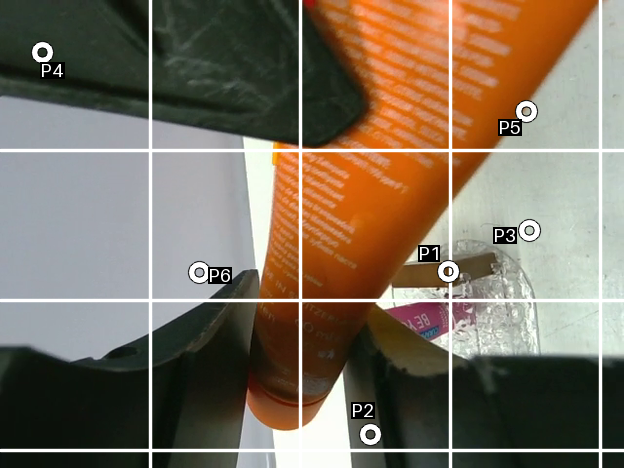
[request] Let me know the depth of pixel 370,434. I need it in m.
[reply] Around 0.061 metres.
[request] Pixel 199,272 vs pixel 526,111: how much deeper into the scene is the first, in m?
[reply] Around 0.332 metres.
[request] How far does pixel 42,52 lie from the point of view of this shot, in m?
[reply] Around 0.062 metres.
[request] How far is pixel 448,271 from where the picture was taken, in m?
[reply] Around 0.286 metres.
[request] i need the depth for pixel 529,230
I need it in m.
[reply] Around 0.314 metres.
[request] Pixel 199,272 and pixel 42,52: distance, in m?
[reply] Around 0.602 metres.
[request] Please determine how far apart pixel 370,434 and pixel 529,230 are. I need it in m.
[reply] Around 0.309 metres.
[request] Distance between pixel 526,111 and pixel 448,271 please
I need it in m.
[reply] Around 0.148 metres.
